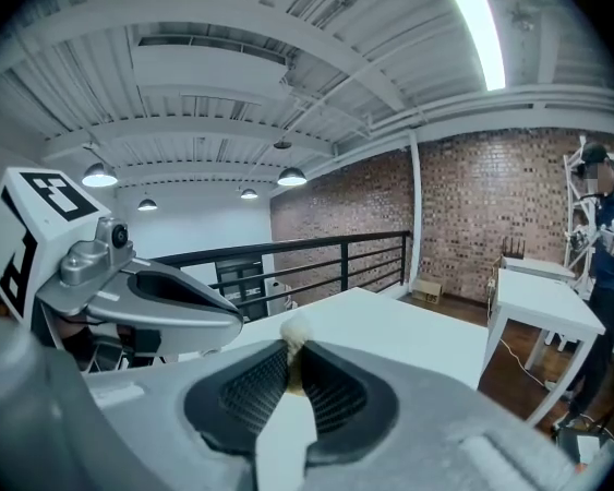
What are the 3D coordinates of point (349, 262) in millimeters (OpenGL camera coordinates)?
(948, -370, -3603)

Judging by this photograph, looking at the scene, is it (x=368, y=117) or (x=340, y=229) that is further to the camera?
(x=340, y=229)

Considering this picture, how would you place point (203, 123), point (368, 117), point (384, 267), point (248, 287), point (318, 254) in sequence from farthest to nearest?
point (248, 287)
point (318, 254)
point (384, 267)
point (368, 117)
point (203, 123)

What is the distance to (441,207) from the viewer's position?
2054 mm

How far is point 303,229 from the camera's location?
15.728 ft

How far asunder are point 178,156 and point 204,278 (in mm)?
3824

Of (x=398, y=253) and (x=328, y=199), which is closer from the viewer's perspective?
(x=398, y=253)

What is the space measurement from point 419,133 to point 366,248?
2216mm

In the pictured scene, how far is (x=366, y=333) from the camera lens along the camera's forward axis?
452mm

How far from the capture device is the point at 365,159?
9.735 ft

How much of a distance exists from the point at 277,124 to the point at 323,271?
3.41 meters

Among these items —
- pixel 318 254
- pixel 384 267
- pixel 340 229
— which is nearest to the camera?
pixel 384 267

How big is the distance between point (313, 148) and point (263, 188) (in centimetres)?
341.8

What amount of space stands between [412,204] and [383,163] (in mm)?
930

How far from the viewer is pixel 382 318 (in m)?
0.52

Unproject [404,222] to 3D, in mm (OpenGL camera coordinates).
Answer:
(1611, 406, -2544)

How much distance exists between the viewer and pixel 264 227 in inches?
247.55

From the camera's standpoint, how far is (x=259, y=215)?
20.049ft

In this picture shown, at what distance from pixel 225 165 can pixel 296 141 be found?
2.12m

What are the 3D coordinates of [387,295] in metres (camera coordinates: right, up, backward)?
(1.179, -0.705, -2.209)

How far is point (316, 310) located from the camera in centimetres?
60.9

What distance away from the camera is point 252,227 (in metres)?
5.99

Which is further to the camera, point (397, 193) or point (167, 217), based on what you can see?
point (167, 217)
